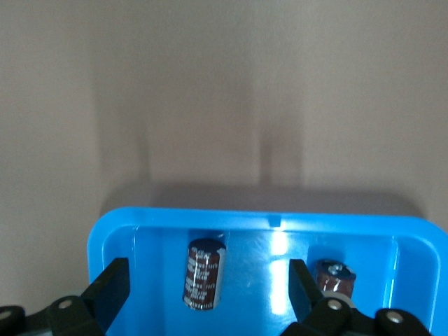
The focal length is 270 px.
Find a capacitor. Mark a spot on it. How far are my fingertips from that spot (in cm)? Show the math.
Where the fingertips would meet: at (209, 273), depth: about 16.4 cm
Capacitor: at (206, 260), depth: about 19.3 cm
Ahead = object depth - fingertip depth = 19.3 - 16.4 = 2.9 cm
Right of the fingertips: about -0.4 cm
Down from the fingertips: about 0.2 cm
Total distance = sqrt(ahead^2 + right^2 + down^2) = sqrt(2.9^2 + (-0.4)^2 + 0.2^2) = 2.9 cm
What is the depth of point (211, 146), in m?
0.212
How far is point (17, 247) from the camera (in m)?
0.239
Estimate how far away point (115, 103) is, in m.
0.211
